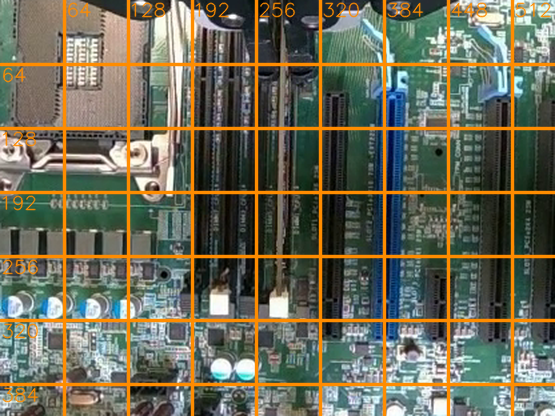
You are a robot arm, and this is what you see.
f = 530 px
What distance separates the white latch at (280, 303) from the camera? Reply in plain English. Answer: Its depth is about 18.1 cm.
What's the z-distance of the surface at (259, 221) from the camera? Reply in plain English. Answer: Roughly 19.7 cm.
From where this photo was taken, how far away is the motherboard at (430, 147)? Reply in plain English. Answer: I'd estimate 19.4 cm.
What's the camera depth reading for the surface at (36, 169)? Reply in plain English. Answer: 20.4 cm or so.
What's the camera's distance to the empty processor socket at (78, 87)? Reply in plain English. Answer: That's 20.2 cm.
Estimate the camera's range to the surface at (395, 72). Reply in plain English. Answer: 19.4 cm or so.
